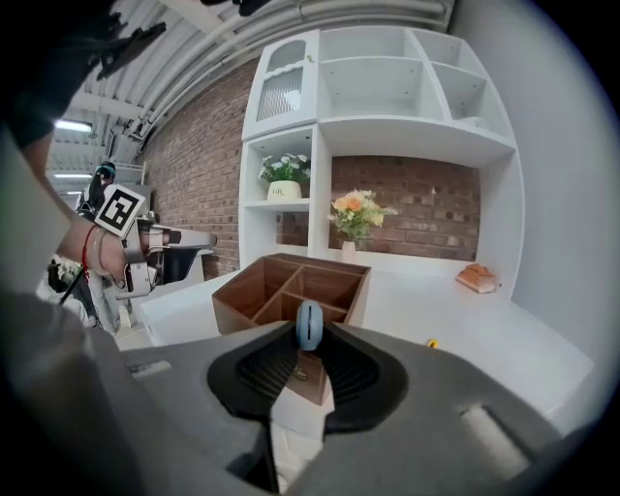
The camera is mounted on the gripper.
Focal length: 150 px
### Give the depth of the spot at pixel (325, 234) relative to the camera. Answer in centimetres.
about 56.2 centimetres

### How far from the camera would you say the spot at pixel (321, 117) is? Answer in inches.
about 14.9 inches

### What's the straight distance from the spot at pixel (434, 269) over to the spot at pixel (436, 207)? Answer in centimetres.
about 28.8 centimetres

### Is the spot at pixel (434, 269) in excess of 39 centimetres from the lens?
yes

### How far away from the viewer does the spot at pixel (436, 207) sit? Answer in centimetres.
about 54.1 centimetres

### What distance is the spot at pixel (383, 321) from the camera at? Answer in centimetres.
about 26.1 centimetres

